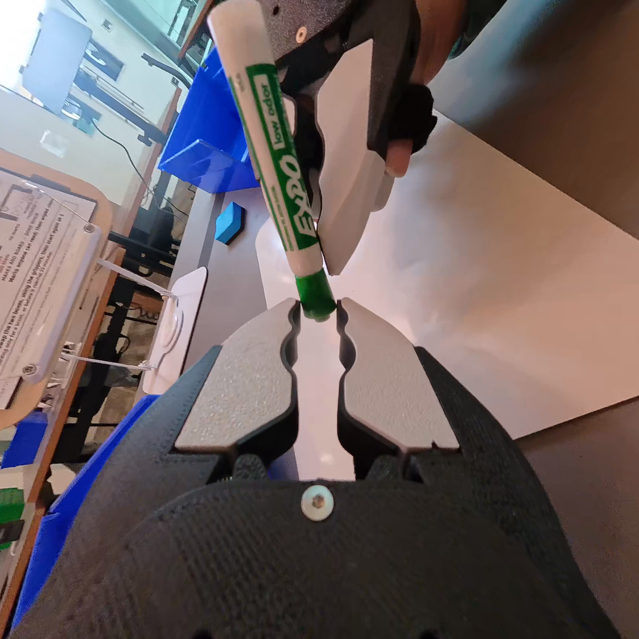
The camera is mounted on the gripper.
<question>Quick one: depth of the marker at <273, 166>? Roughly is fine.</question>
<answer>approximately 0.10 m</answer>
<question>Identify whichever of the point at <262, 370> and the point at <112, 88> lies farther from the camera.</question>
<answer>the point at <112, 88></answer>
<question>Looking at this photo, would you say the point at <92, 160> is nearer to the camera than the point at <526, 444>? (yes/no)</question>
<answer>no</answer>
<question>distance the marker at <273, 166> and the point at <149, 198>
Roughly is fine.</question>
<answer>approximately 1.99 m</answer>
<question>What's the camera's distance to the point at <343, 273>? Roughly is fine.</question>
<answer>approximately 0.23 m</answer>
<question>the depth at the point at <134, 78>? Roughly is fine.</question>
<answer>approximately 4.36 m</answer>
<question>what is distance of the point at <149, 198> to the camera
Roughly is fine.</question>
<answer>approximately 1.65 m</answer>
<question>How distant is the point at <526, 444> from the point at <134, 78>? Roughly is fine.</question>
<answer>approximately 6.59 m</answer>
